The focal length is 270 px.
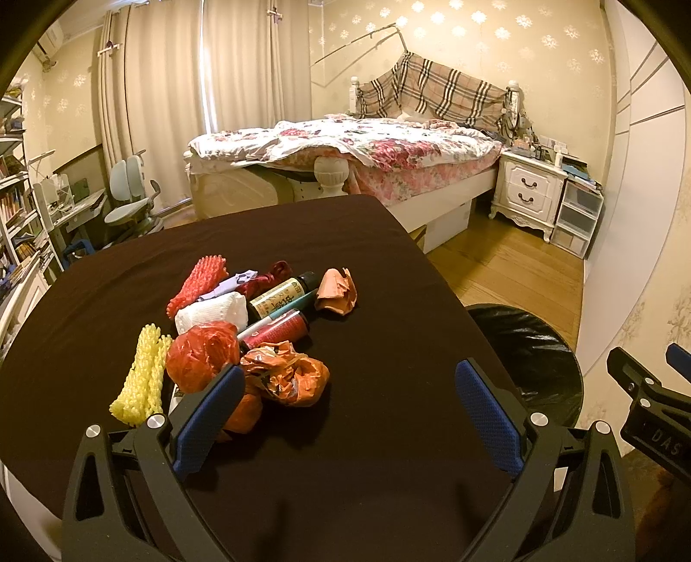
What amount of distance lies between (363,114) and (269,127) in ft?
3.536

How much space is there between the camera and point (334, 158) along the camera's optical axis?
60.5 centimetres

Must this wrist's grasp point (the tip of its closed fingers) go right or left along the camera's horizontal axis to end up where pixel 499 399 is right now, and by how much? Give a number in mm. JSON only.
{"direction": "right", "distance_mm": 54}

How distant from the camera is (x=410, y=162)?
33.06 inches

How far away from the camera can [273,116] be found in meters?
2.508

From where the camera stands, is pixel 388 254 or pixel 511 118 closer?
pixel 388 254

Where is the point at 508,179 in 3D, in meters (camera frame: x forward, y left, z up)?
(1.546, -1.179, 0.815)

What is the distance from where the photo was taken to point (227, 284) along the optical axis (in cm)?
24.2

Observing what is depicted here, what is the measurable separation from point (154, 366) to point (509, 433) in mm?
227

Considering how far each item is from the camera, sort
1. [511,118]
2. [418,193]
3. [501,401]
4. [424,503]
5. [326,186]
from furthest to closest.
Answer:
1. [511,118]
2. [418,193]
3. [326,186]
4. [424,503]
5. [501,401]

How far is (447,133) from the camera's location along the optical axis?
139.1 centimetres

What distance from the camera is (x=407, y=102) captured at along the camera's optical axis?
6.711 ft

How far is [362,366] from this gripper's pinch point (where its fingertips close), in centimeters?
6.3

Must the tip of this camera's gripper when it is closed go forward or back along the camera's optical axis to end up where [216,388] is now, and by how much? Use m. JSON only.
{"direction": "back", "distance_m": 0.043}

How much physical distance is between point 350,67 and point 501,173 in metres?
2.285

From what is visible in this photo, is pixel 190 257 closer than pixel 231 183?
Yes

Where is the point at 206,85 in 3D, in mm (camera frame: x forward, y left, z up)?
(1797, 1438, 2091)

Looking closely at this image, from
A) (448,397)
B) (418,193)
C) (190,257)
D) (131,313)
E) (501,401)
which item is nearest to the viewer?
(501,401)

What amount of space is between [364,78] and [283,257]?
3165 millimetres

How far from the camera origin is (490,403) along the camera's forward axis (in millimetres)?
78

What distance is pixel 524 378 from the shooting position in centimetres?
38.4

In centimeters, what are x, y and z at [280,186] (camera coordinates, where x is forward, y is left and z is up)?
(86.2, 23.6, 36.9)

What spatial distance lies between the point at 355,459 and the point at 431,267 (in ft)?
0.694

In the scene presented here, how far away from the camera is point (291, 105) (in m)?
2.591

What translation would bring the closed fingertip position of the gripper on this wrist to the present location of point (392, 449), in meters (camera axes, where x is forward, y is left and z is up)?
(0.008, -0.028, -0.061)

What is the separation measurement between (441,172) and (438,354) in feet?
3.624

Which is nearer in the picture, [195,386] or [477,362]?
[195,386]
